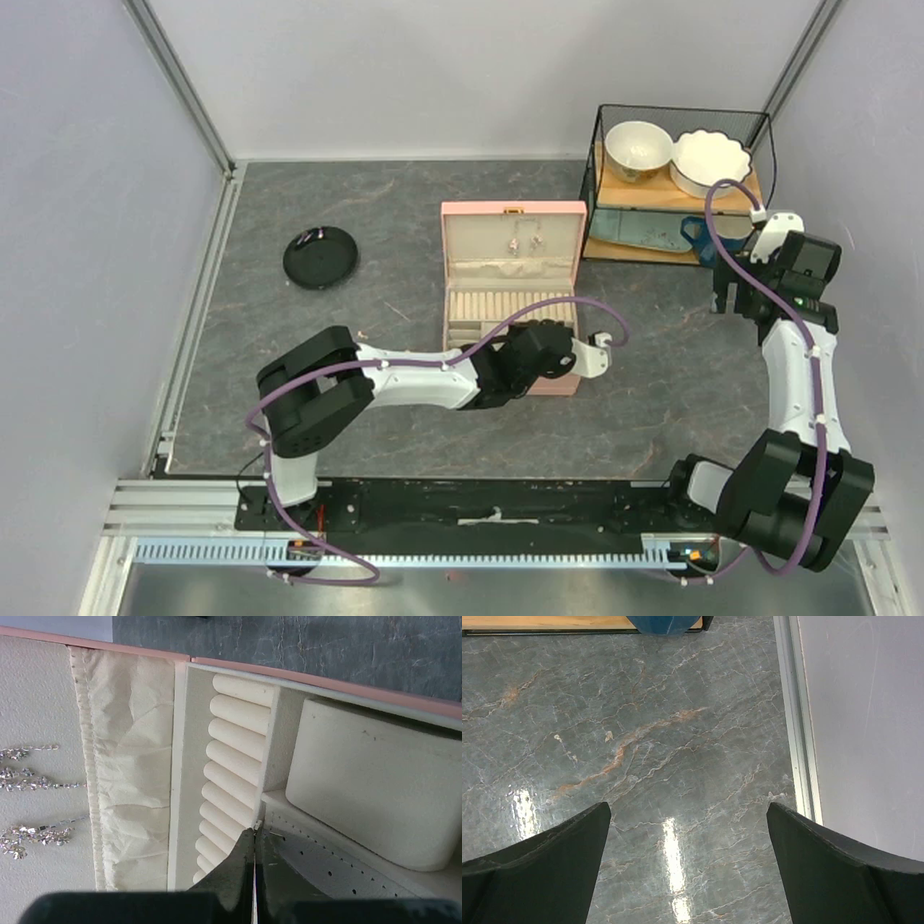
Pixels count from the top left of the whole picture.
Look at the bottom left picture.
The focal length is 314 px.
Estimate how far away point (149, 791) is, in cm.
20.1
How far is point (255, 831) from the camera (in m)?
0.147
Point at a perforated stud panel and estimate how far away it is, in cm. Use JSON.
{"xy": [335, 863], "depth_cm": 12.2}
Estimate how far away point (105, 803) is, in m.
0.193
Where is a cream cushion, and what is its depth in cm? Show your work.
Pixel: (383, 788)
Edges: (370, 850), (402, 726)
Size in the image = √((402 - 370)² + (850 - 726)²) = 128 px
Real size ≈ 4.2 cm
Distance from the camera = focal length × real size / size in the image = 314 × 4.2 / 128 = 10.3 cm
